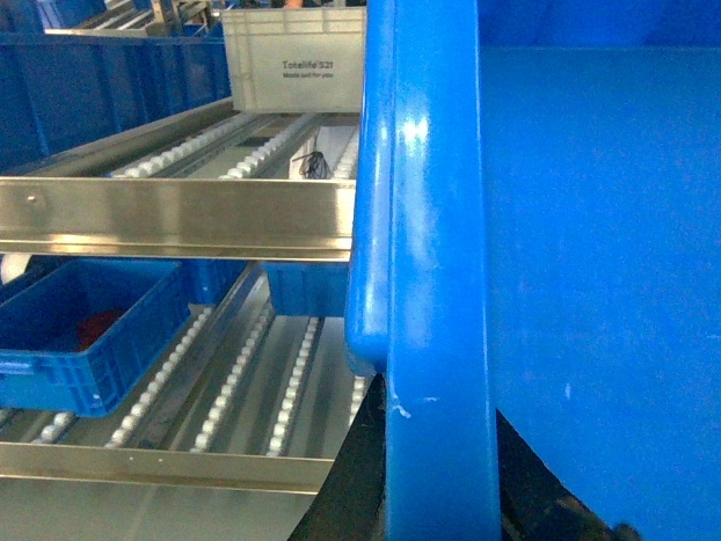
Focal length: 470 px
Query: When you look at this photo, can you tell me which of the two, pixel [461, 520] or pixel [90, 441], is positioned farther away from the camera that took it?
Result: Pixel [90, 441] is the farther one.
Query: Pixel [427, 217] and pixel [518, 46]: how much farther off is the second one?
Result: 19.2 centimeters more distance.
Query: please estimate depth for the pale grey crate near [295, 58]
Result: Depth: 106.9 centimeters.
